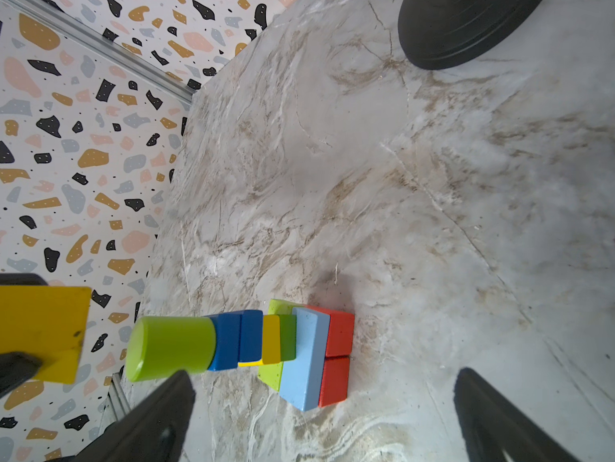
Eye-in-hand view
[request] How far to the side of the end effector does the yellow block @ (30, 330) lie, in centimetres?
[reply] left 11.4cm
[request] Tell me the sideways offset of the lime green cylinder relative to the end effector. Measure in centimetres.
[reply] left 7.9cm
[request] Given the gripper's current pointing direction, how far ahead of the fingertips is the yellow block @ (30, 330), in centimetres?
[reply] about 1.7cm
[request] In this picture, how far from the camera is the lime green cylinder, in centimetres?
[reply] about 14.2cm
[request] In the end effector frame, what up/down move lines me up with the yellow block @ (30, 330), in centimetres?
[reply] up 0.7cm
